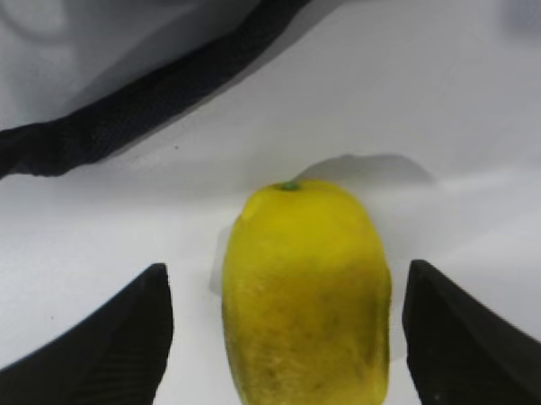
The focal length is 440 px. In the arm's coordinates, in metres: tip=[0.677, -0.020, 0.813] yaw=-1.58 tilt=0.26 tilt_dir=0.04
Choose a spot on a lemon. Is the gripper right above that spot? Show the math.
Lemon: pixel (305, 301)
Spot straight below the gripper: (285, 291)
Error right in the picture ≈ 0.005 m
Error up in the picture ≈ 0.001 m
Picture right, in the arm's axes = (cos(yaw), sin(yaw)) = (cos(-1.58), sin(-1.58)) = (-0.009, -1.000)
Picture up, in the arm's axes = (-sin(yaw), cos(yaw)) = (1.000, -0.009)
Move = error right * picture right + error up * picture up = 0.005 * (-0.009, -1.000) + 0.001 * (1.000, -0.009) = (0.001, -0.005) m
New position = tip + move = (0.677, -0.020) + (0.001, -0.005) = (0.678, -0.025) m
Distance to move = sqrt(0.001^2 + (-0.005)^2) = 0.005 m
Lined up (within 0.02 m)? 0.005 < 0.02, so yes
